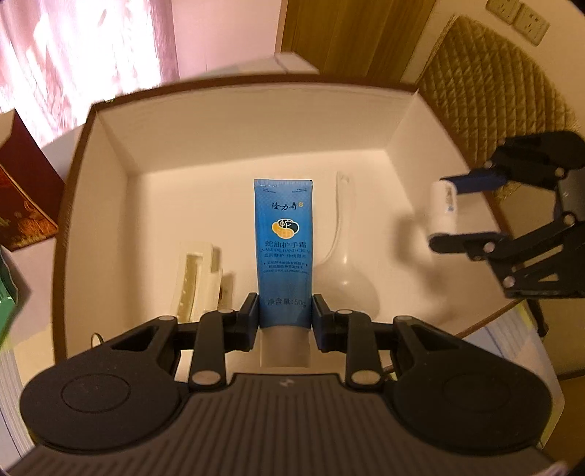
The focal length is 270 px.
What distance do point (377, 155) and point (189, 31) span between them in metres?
0.883

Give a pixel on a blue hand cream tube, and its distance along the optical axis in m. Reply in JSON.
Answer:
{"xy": [283, 238], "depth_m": 0.143}

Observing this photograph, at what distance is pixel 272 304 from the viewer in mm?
135

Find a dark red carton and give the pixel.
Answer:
(22, 205)

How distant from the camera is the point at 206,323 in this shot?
0.295ft

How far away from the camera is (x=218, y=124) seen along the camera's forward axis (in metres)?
0.251

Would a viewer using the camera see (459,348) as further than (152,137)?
No

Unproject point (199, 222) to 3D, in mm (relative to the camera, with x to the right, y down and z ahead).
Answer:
(-88, -10, 269)

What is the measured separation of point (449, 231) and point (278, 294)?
127 mm

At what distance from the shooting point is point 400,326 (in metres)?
0.086

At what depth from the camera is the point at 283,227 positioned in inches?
5.66

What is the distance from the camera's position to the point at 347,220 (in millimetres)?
281

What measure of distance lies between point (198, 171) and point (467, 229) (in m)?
0.295

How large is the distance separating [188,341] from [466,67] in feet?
2.588

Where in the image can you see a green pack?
[7, 304]

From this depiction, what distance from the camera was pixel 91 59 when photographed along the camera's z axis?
764mm

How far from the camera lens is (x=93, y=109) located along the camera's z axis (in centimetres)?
17.9

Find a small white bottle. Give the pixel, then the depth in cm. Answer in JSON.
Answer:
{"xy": [444, 205], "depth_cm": 17.4}

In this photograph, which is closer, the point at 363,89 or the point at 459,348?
the point at 459,348

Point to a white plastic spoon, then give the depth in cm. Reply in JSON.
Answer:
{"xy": [344, 264], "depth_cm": 25.5}

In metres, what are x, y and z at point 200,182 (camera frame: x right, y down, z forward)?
(-0.094, -0.055, 0.289)

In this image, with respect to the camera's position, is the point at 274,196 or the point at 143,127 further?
the point at 143,127
